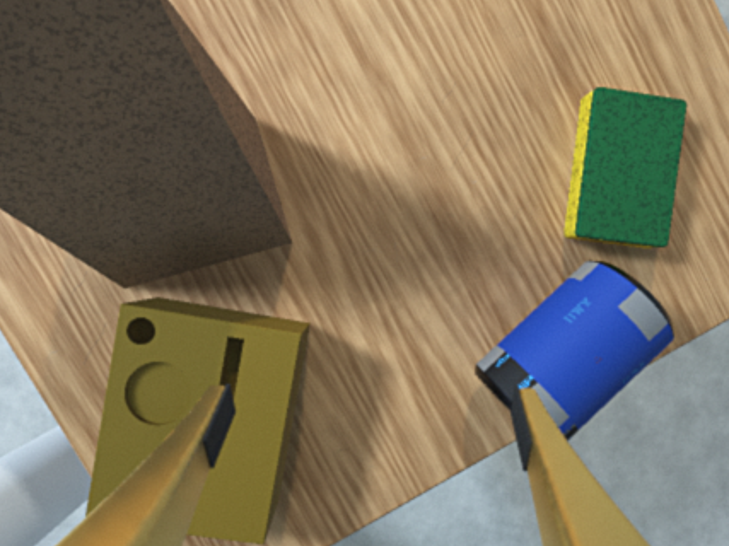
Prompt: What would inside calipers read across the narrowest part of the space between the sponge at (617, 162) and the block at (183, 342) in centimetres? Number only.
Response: 19.1

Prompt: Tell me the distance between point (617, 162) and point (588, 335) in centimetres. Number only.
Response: 12.5

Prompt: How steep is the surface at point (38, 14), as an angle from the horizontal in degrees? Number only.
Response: 66

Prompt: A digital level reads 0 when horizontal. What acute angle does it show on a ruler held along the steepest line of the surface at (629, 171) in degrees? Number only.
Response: 0

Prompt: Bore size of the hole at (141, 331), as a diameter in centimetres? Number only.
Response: 1.6

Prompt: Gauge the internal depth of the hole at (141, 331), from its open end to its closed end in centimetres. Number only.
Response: 1.5

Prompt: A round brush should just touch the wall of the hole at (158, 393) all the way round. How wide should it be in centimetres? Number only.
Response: 3.7

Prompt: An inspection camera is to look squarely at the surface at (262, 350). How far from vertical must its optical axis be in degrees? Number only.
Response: 0

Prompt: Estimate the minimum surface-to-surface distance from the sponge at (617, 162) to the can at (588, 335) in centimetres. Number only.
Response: 1.6

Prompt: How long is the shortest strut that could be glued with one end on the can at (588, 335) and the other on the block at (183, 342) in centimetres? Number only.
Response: 11.3

